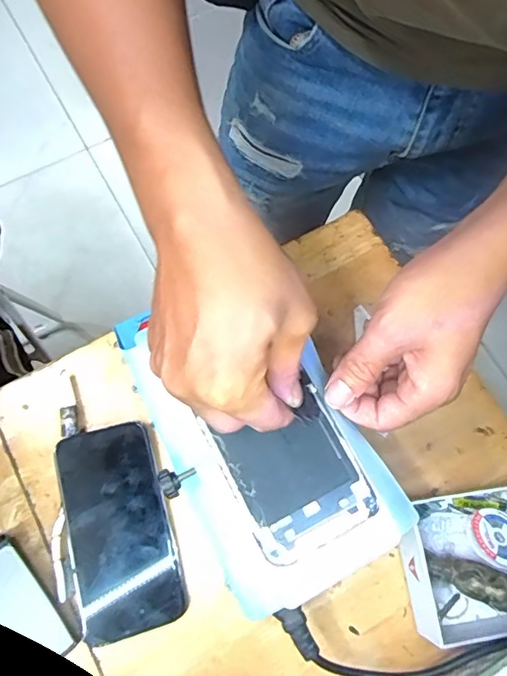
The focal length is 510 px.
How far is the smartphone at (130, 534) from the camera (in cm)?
40.5
